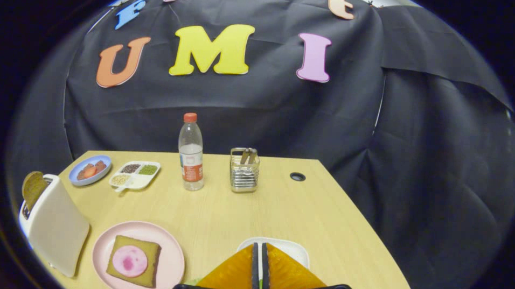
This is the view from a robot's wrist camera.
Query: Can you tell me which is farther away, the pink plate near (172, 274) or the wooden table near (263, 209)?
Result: wooden table
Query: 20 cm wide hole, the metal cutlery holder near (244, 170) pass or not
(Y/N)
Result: Y
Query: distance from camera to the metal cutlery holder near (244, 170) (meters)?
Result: 0.471
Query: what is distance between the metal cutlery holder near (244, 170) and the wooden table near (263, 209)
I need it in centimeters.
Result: 13.0
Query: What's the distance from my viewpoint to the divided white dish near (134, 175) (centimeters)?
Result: 43.6
